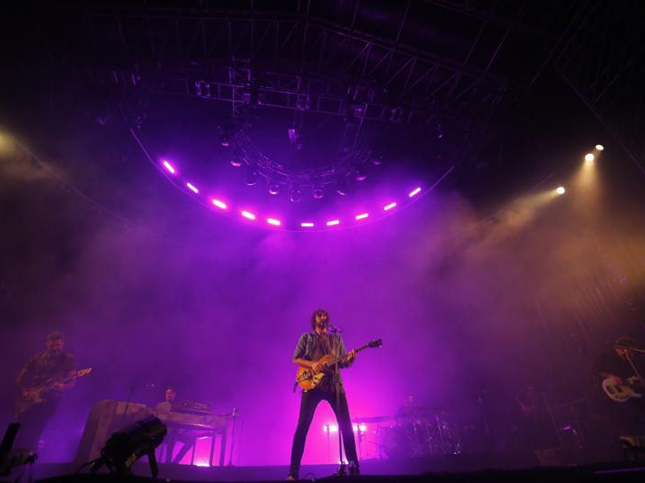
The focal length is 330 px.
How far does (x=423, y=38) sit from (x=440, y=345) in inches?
350

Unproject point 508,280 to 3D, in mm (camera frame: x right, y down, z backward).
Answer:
(5714, 1201, -10256)

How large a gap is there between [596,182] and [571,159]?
719 millimetres

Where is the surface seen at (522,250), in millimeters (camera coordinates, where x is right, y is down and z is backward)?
(5876, 270, -9826)

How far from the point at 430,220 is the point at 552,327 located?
14.8ft

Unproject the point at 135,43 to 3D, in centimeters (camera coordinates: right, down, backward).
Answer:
(-353, -373, -634)

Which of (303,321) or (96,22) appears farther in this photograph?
(303,321)

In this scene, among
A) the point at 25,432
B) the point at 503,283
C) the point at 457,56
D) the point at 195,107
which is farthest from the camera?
the point at 503,283

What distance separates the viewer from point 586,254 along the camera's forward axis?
26.9 ft

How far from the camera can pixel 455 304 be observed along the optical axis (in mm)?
11128

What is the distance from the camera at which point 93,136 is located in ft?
24.6

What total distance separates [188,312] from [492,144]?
994cm

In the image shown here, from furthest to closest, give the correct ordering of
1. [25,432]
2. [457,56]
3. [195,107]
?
[195,107]
[457,56]
[25,432]

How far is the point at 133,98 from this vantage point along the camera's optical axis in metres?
6.93

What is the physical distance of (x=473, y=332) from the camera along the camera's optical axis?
10736 millimetres

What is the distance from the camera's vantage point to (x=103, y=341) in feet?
29.4

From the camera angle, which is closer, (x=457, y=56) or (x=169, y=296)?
(x=457, y=56)

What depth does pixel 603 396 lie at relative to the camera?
239 inches

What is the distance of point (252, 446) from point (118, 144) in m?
8.75

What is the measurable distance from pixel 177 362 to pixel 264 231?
4.86 metres

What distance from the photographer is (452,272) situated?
11363 millimetres

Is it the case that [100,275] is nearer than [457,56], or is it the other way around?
[457,56]

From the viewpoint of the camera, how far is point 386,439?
8000 mm
